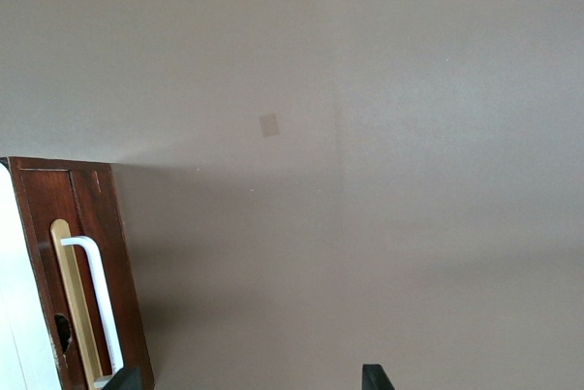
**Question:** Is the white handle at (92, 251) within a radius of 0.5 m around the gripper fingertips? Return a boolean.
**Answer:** True

